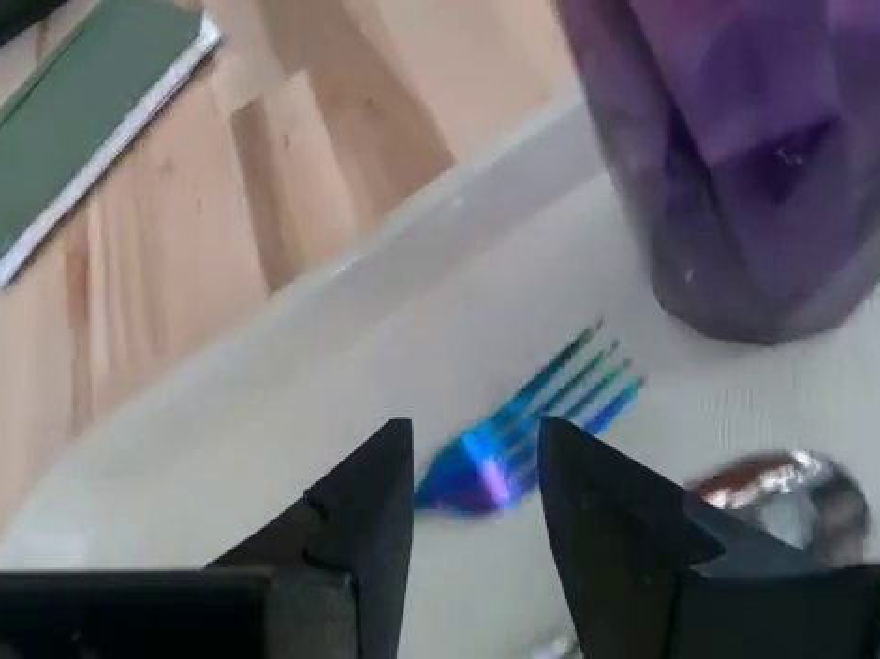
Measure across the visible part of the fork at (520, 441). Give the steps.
Physical span ≈ 6.8 cm
Edge pixels: (438, 510), (621, 358)
Span in the image = √((621 − 438)² + (510 − 358)²) = 238 px
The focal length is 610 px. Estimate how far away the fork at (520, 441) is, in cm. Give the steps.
Depth = focal length × physical span / span in the image = 610 × 6.8 / 238 = 17.4 cm
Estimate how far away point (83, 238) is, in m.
0.300
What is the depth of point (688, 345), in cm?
16.7
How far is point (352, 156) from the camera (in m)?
0.253
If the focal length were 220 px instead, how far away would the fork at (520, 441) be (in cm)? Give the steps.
Depth = focal length × physical span / span in the image = 220 × 6.8 / 238 = 6.3 cm
